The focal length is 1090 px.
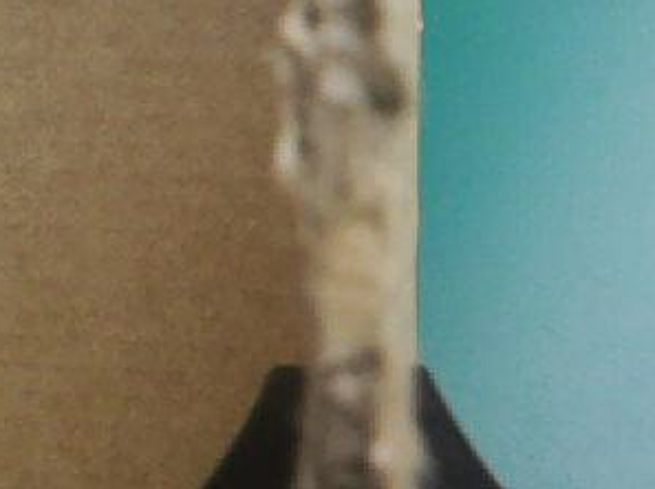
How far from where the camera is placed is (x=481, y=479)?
94 millimetres

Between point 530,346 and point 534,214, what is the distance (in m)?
0.06

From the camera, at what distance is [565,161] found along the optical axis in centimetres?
48.6

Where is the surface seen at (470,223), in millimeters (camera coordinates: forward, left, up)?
(478, -63, 9)

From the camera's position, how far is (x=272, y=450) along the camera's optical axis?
9.9 centimetres

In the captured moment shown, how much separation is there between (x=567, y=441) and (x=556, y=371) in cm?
2.9

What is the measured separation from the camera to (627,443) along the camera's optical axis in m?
0.42

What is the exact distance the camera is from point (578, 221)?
0.47 meters

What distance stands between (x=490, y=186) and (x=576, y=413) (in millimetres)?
108

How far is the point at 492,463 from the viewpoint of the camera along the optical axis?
1.409 ft

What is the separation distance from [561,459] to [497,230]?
10.2 cm

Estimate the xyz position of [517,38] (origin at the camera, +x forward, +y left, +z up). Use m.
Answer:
(0.521, -0.092, 0.100)

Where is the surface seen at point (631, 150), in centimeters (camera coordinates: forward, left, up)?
(48.4, -13.6, 4.2)

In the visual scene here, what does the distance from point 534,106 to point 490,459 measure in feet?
0.55

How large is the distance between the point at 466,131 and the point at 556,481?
16.3cm

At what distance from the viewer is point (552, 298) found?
45.6cm

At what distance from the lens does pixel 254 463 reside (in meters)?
0.10

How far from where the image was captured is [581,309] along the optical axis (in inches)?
17.81
